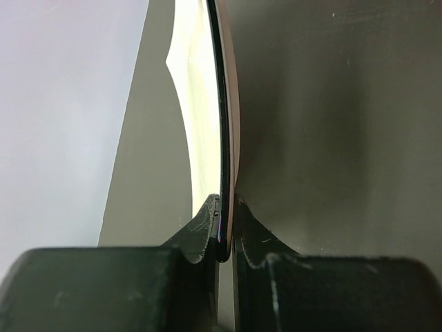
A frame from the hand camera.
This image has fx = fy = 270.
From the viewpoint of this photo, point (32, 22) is 16 inches away.
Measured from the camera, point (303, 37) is 9 inches away.
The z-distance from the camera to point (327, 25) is 9 inches.
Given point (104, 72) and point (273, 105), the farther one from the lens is point (104, 72).
